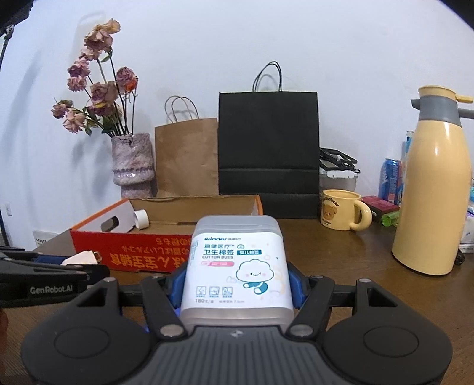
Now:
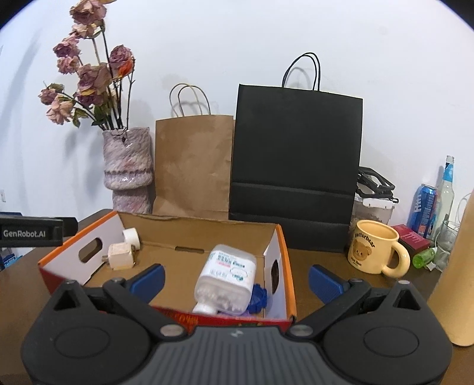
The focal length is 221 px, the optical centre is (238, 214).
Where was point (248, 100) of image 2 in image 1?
[227, 104]
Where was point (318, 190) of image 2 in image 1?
[288, 168]
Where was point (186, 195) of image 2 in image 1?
[184, 185]
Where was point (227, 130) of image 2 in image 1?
[212, 129]
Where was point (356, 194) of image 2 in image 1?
[320, 168]
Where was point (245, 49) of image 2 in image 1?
[222, 63]
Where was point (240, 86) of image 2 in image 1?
[220, 94]
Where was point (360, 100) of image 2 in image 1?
[315, 93]
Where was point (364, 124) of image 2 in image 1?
[326, 113]
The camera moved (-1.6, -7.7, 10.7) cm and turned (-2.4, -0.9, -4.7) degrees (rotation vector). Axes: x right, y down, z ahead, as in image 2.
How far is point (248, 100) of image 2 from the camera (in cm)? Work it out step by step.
In image 1: (227, 104)
Lens distortion: too large to triangulate
Depth ≈ 38.7 cm
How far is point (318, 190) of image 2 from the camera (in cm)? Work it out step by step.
In image 1: (288, 168)
Lens distortion: too large to triangulate
Depth ≈ 41.1 cm
